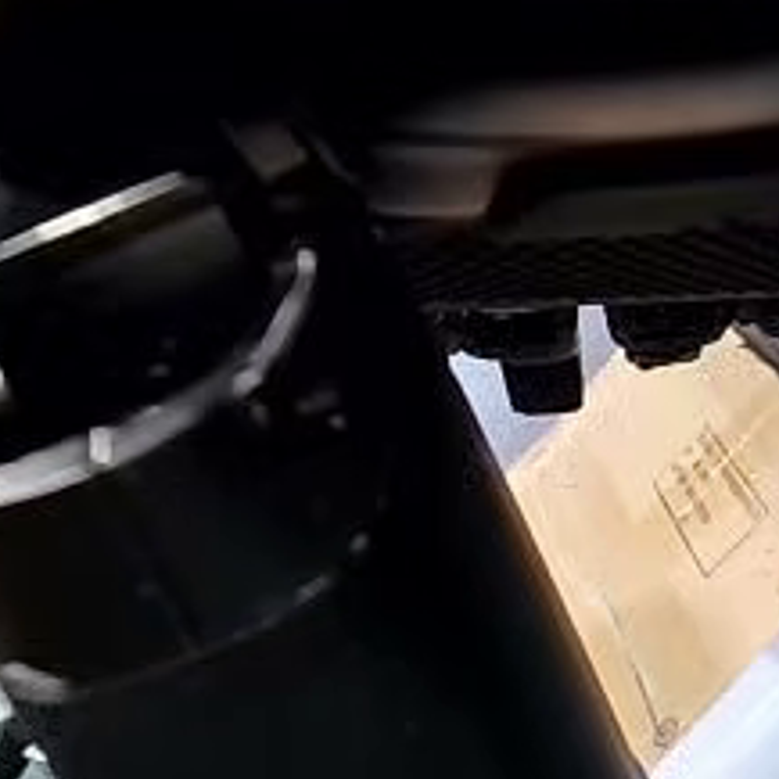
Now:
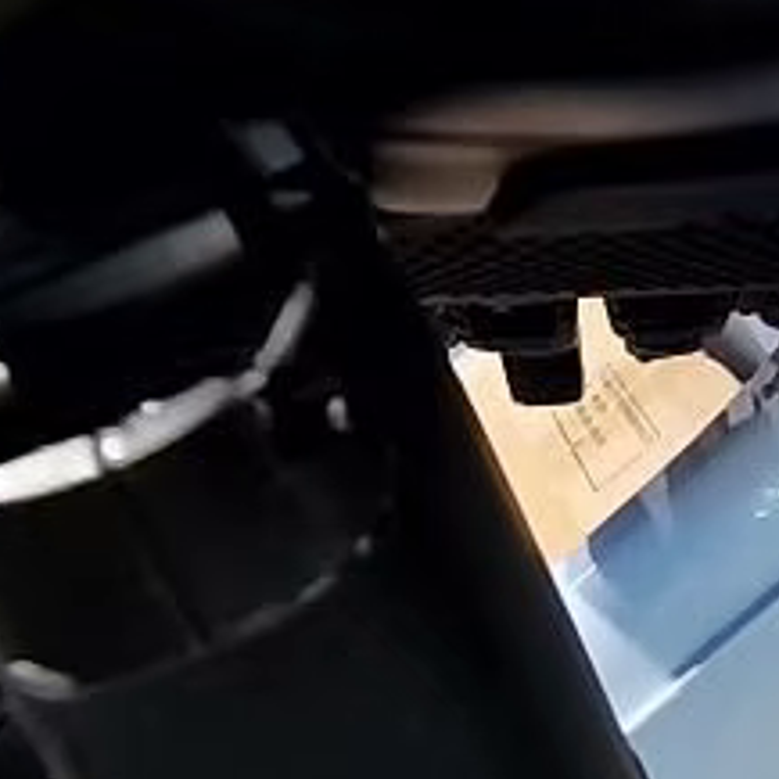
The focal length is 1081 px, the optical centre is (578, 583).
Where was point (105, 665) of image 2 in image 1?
on the gripper
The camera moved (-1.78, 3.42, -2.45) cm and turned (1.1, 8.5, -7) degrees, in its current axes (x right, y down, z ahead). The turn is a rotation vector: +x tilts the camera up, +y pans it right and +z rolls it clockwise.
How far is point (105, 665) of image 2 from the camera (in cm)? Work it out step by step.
Match in image 1: it moves with the camera, so can't triangulate
Estimated depth ≈ 6.2 cm
